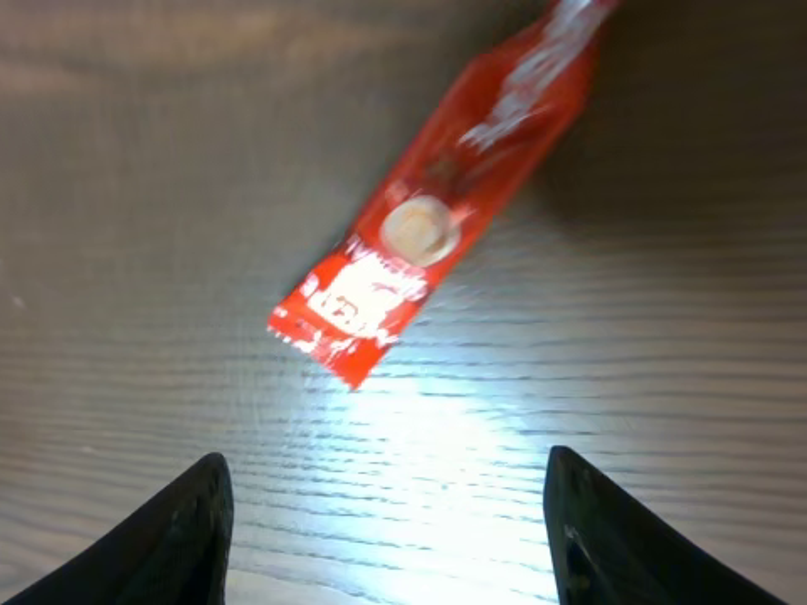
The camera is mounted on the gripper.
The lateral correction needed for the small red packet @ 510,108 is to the right.
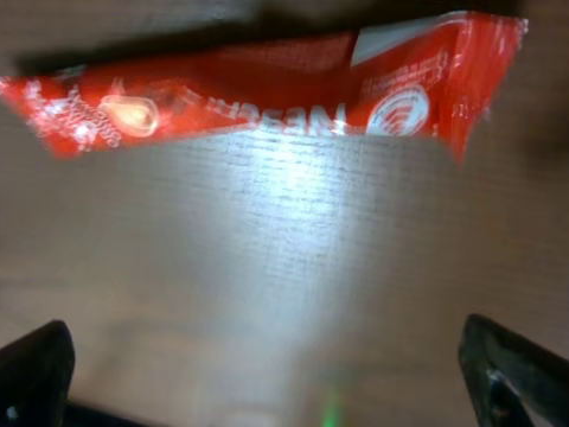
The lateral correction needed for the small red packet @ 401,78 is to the right.
